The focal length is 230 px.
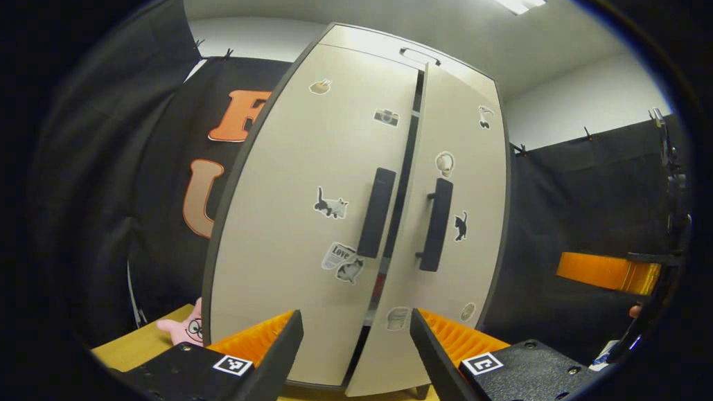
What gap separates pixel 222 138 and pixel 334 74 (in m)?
0.585

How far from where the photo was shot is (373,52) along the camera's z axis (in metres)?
0.441

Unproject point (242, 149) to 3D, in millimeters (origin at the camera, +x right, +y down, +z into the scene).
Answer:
(-191, -97, 328)

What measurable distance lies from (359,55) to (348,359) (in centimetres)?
73.6

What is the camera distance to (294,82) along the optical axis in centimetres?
37.3

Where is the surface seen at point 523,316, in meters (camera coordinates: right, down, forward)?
(0.877, 0.688, 0.756)

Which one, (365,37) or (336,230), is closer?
(336,230)

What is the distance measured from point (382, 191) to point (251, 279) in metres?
0.259

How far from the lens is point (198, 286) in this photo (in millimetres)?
633

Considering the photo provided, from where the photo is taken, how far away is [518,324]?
2.458ft

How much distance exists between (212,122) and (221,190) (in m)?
0.341

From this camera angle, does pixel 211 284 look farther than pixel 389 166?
No

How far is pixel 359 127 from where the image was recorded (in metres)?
0.385

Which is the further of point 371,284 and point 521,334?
point 521,334

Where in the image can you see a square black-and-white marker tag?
(233, 365)

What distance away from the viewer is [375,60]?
1.422ft

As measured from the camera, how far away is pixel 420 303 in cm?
31.1

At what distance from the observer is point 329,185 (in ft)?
1.165
